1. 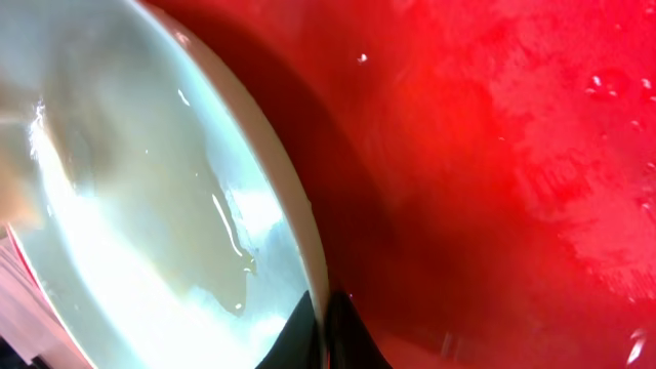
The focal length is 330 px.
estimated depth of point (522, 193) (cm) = 6.9
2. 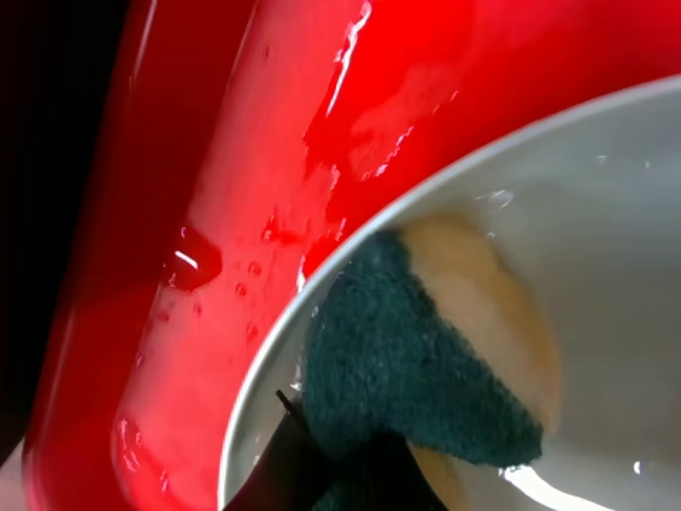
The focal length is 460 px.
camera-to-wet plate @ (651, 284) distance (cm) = 8.9
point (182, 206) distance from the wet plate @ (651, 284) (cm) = 9.6
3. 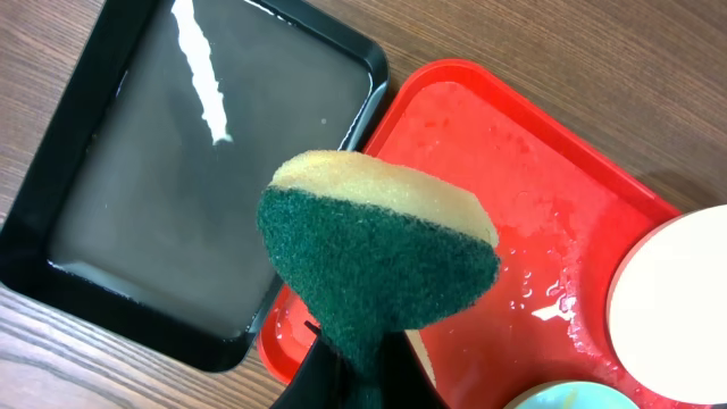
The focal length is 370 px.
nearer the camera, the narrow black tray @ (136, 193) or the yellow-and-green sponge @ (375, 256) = yellow-and-green sponge
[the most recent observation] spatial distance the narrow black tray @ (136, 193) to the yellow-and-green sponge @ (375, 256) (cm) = 28.1
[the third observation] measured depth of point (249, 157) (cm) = 29.3
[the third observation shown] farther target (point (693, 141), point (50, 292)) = point (693, 141)
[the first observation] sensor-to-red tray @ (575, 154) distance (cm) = 6.2
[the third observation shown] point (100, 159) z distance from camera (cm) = 28.3
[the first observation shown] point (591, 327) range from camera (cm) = 7.0
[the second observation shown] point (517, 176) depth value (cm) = 8.3
